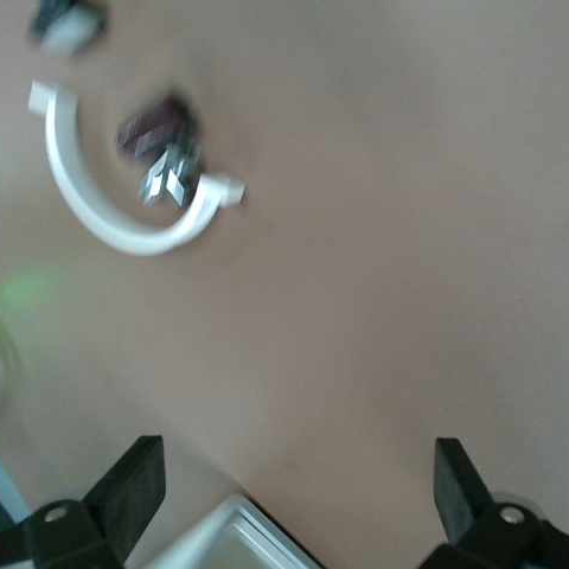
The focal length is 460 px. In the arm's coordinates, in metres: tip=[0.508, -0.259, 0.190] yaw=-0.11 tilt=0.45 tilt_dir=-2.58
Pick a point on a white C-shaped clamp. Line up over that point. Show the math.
White C-shaped clamp: at (55, 103)
Where the gripper would land: (408, 284)
Offset right in the picture ≈ -0.287 m
Offset up in the picture ≈ 0.129 m
Picture right, in the arm's axes = (cos(yaw), sin(yaw)) = (cos(-0.11), sin(-0.11)) = (0.994, -0.110)
Picture up, in the arm's axes = (-sin(yaw), cos(yaw)) = (0.110, 0.994)
Move = offset right × picture right + offset up × picture up = -0.287 × (0.994, -0.110) + 0.129 × (0.110, 0.994) = (-0.271, 0.160) m
Target = tip + move = (0.508, -0.259) + (-0.271, 0.160) = (0.237, -0.099) m
Length of the move = √((-0.271)² + 0.160²) = 0.315 m
Lined up before the move (within 0.02 m)? 0.315 ≥ 0.02, so no
